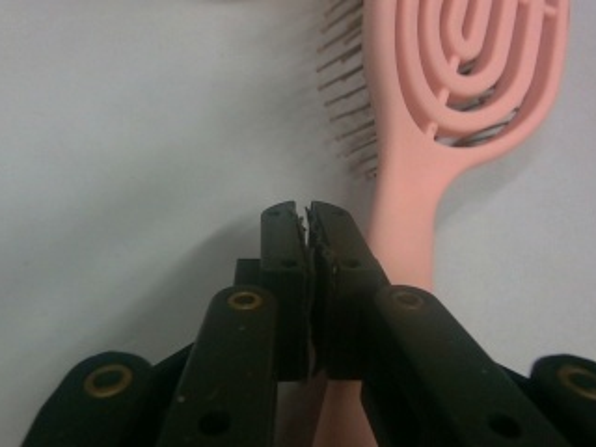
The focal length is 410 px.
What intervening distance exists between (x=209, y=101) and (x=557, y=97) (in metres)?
0.129

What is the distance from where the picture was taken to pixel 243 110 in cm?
13.5

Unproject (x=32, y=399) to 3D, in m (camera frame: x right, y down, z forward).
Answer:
(-0.068, 0.045, 0.097)

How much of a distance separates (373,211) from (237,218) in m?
0.042

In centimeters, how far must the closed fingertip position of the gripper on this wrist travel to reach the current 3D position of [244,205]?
2.3

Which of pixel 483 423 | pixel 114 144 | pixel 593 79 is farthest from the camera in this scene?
pixel 593 79

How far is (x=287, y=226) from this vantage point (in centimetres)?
9.0

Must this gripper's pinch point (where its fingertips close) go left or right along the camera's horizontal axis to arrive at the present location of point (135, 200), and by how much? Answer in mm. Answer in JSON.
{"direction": "left", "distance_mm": 49}

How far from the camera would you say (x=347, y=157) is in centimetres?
13.6

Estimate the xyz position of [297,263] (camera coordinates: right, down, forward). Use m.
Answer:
(0.000, 0.008, 0.077)

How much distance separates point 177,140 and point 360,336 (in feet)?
0.286

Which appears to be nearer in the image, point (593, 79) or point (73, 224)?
point (73, 224)

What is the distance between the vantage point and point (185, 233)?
0.118 metres

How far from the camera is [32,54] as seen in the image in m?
0.129

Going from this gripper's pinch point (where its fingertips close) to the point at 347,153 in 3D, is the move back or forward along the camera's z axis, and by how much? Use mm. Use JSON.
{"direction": "forward", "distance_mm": 22}

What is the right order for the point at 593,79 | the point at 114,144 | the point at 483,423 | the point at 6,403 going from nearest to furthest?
the point at 483,423
the point at 6,403
the point at 114,144
the point at 593,79

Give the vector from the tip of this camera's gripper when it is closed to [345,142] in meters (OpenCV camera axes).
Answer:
(0.016, -0.035, 0.023)

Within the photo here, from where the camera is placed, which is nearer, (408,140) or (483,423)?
(483,423)

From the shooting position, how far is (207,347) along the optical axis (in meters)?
0.058

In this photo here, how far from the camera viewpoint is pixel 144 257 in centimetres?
11.4

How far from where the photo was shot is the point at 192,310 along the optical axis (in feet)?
0.366

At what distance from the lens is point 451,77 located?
0.111m

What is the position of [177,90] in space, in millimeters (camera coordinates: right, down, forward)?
(-41, -45, 133)

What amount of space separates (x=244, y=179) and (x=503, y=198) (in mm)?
86

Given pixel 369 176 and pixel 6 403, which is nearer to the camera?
pixel 6 403

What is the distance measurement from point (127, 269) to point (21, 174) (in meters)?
0.045

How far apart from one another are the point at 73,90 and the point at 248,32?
0.211ft
